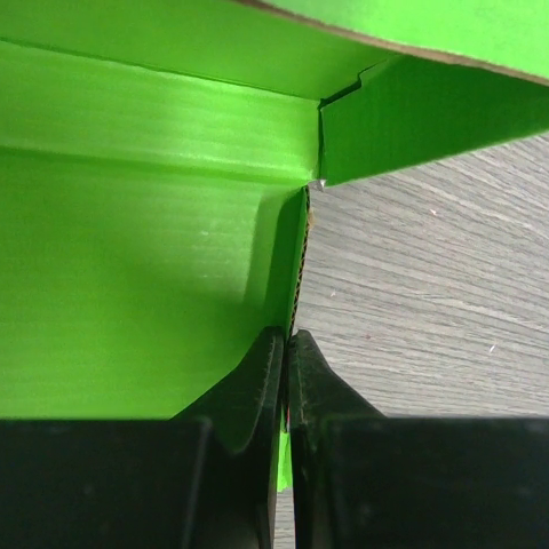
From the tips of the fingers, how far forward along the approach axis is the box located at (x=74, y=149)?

0.7 in.

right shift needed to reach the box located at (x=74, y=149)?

No.

